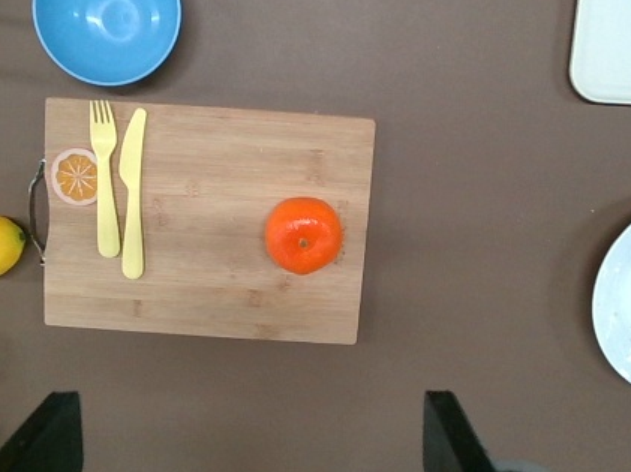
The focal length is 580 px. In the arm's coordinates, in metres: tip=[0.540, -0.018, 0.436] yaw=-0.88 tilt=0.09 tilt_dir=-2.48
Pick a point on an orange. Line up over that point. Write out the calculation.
Orange: at (305, 230)
Going straight down, the gripper lands at: (282, 173)
Gap right in the picture ≈ 0.021 m
Gap up in the picture ≈ -0.044 m
Picture right, in the arm's axes = (cos(yaw), sin(yaw)) = (cos(-0.88), sin(-0.88)) = (0.637, -0.771)
Picture up, in the arm's axes = (-sin(yaw), cos(yaw)) = (0.771, 0.637)
Move = gap right * picture right + gap up * picture up = 0.021 * (0.637, -0.771) + (-0.044) * (0.771, 0.637) = (-0.021, -0.044) m
Target = tip + move = (0.540, -0.018) + (-0.021, -0.044) = (0.519, -0.062) m
Distance to move = sqrt((-0.021)^2 + (-0.044)^2) = 0.049 m
Lined up before the move (within 0.02 m)? 0.049 >= 0.02, so no
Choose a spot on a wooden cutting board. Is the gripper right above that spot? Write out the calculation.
Wooden cutting board: at (218, 164)
Going straight down, the gripper lands at: (282, 173)
Gap right in the picture ≈ -0.064 m
Gap up in the picture ≈ 0.012 m
Picture right, in the arm's axes = (cos(yaw), sin(yaw)) = (cos(-0.88), sin(-0.88)) = (0.637, -0.771)
Picture up, in the arm's axes = (-sin(yaw), cos(yaw)) = (0.771, 0.637)
Move = gap right * picture right + gap up * picture up = -0.064 * (0.637, -0.771) + 0.012 * (0.771, 0.637) = (-0.032, 0.057) m
Target = tip + move = (0.540, -0.018) + (-0.032, 0.057) = (0.508, 0.039) m
Distance to move = sqrt((-0.032)^2 + 0.057^2) = 0.065 m
Lined up (within 0.02 m)? 0.065 >= 0.02, so no
